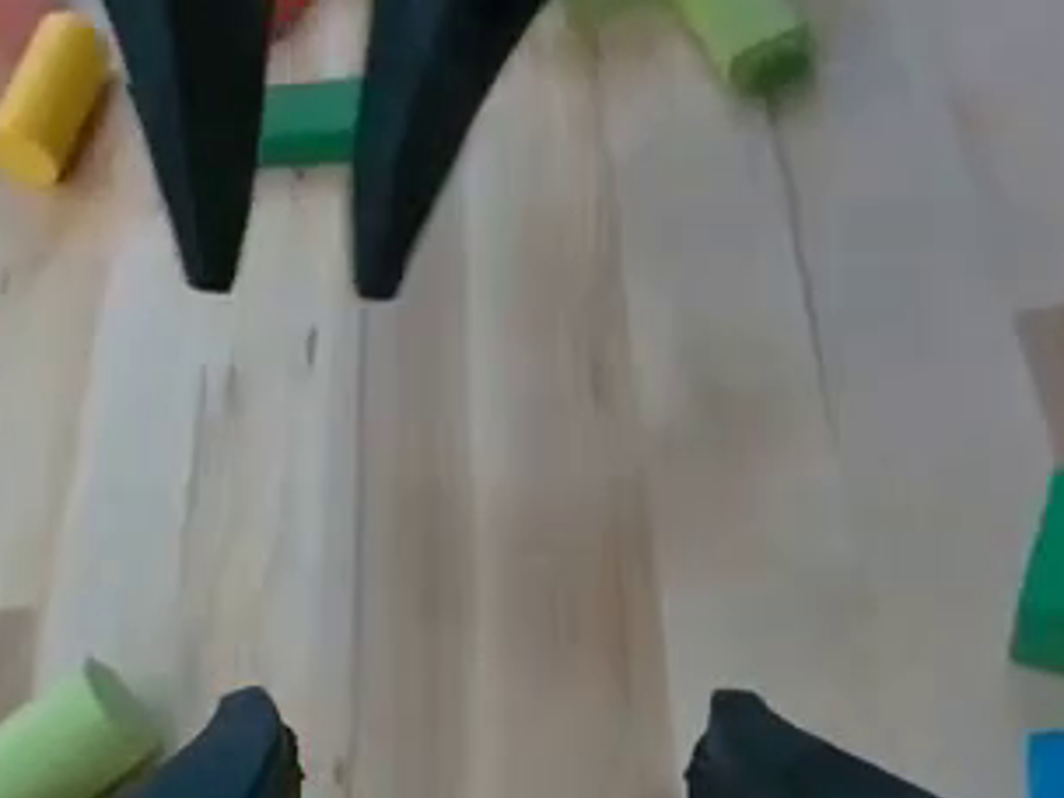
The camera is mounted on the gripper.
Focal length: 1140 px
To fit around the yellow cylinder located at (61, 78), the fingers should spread 30 millimetres.
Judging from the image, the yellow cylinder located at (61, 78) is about 67 millimetres long.
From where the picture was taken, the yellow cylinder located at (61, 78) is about 420 millimetres away.
